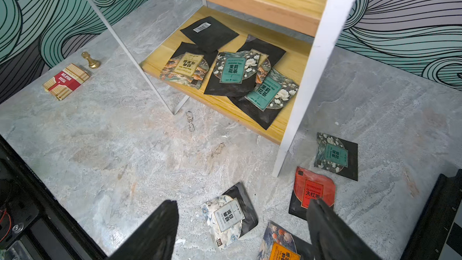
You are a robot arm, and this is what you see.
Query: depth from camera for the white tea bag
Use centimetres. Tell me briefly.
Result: It's 34.2 cm away.
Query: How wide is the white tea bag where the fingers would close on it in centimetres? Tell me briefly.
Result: Approximately 9.0 cm.
